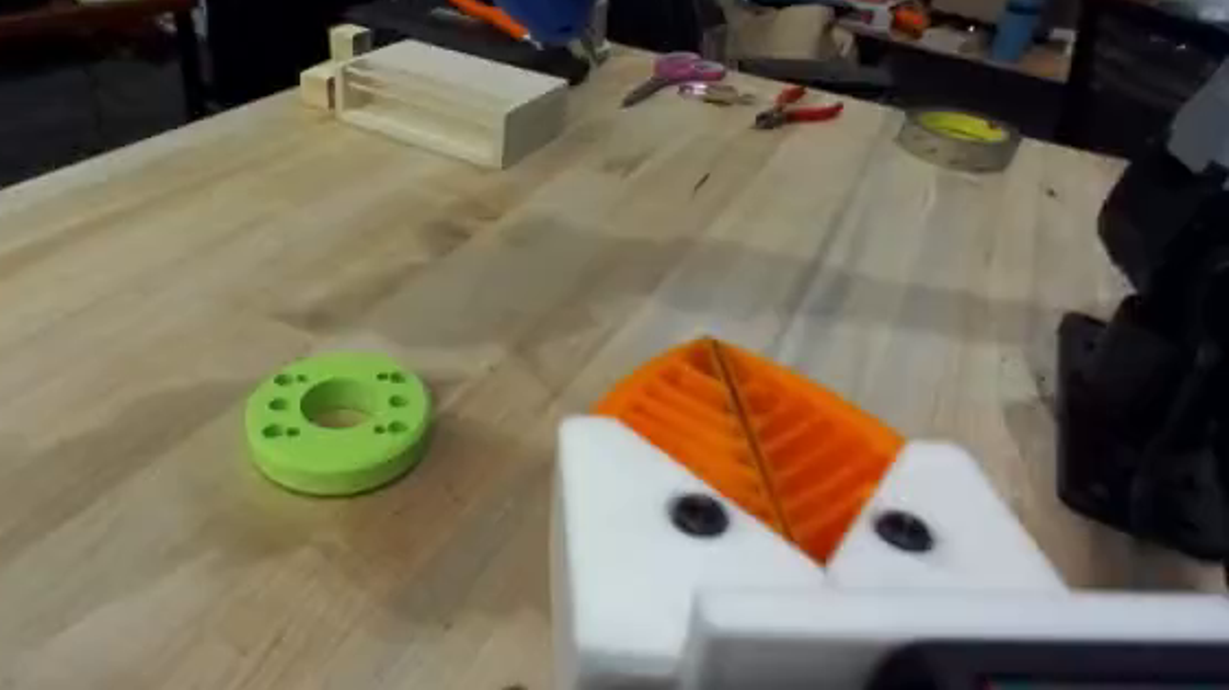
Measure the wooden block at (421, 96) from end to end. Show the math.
Actual size ≈ 21.4 cm
Endpoints: (337, 74), (560, 132)
Size in the image = √((560 - 337)² + (132 - 74)²) = 230 px
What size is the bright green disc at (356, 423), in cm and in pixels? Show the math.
Actual size ≈ 8.4 cm
Endpoints: (246, 423), (428, 423)
Size in the image = 428 - 246 = 182 px
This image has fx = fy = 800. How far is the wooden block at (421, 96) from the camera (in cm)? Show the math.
Distance from the camera = focal length × actual size / size in the image = 800 × 21.4 / 230 = 74.4 cm
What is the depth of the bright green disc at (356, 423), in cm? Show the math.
Distance from the camera = focal length × actual size / size in the image = 800 × 8.4 / 182 = 36.9 cm
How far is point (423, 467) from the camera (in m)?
0.386
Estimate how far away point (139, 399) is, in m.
0.411
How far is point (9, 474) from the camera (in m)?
0.363
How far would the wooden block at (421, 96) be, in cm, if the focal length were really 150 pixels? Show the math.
Distance from the camera = focal length × actual size / size in the image = 150 × 21.4 / 230 = 14.0 cm
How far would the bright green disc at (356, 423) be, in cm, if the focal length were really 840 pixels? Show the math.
Distance from the camera = focal length × actual size / size in the image = 840 × 8.4 / 182 = 38.8 cm
